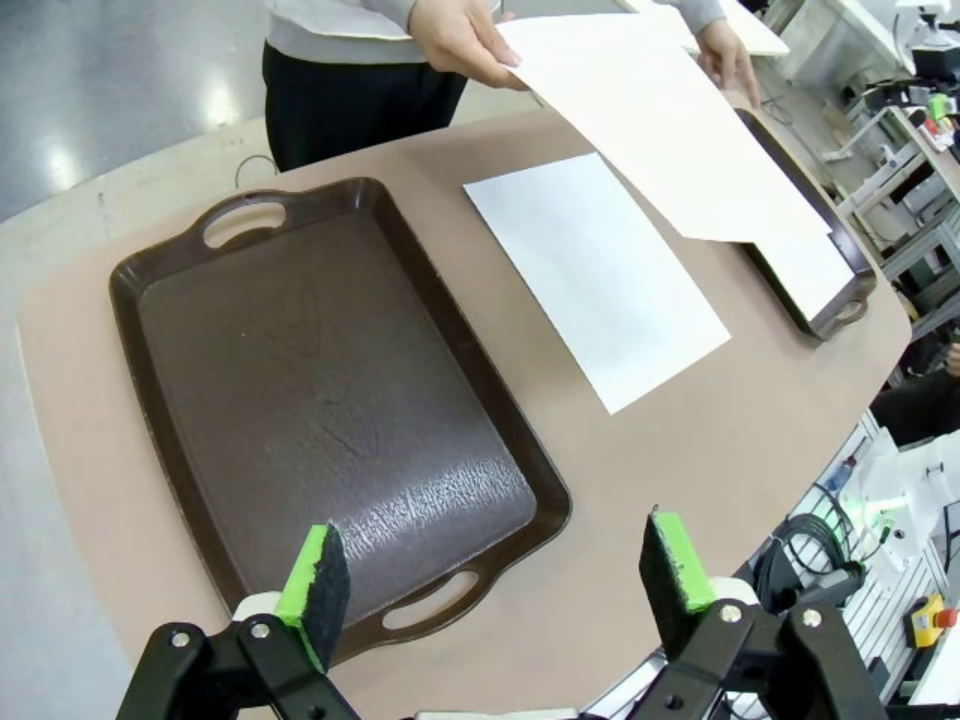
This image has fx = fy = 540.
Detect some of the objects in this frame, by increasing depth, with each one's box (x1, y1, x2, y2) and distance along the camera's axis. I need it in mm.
- brown plastic tray: [110, 178, 570, 660]; 452 mm
- brown plastic tray: [736, 108, 878, 342]; 698 mm

